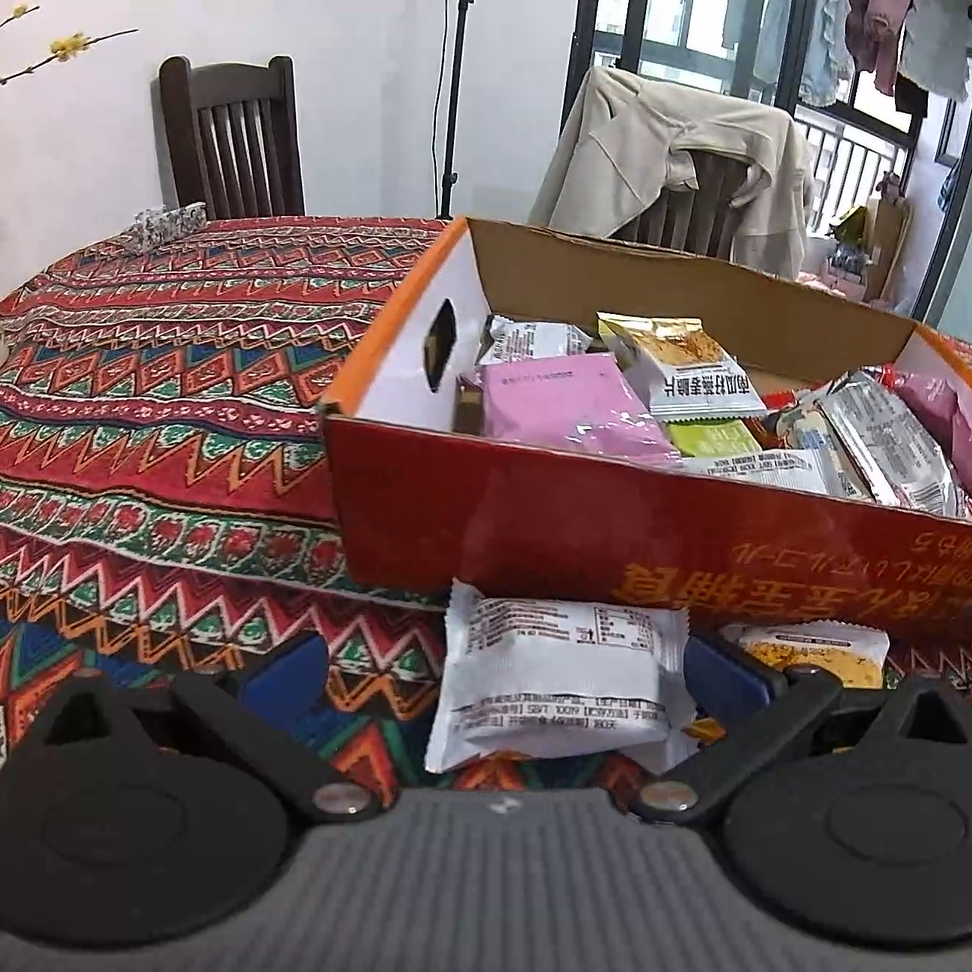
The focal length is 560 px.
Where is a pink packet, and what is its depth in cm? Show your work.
Pixel: (576, 403)
Edges: (483, 384), (648, 412)
Apparent size = sqrt((648 - 483)^2 + (412 - 384)^2) = 167 px
Real size: about 6.9 cm
Distance = focal length * real size / apparent size = 560 * 6.9 / 167 = 23.1 cm
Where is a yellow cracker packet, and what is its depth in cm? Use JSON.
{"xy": [842, 649], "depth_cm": 15.5}
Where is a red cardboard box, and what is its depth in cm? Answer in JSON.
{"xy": [435, 504], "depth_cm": 15.4}
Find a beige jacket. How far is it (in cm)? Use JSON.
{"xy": [630, 133], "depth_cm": 89.7}
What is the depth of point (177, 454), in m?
0.224
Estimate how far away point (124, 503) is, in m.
0.197
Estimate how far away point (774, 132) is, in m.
0.832
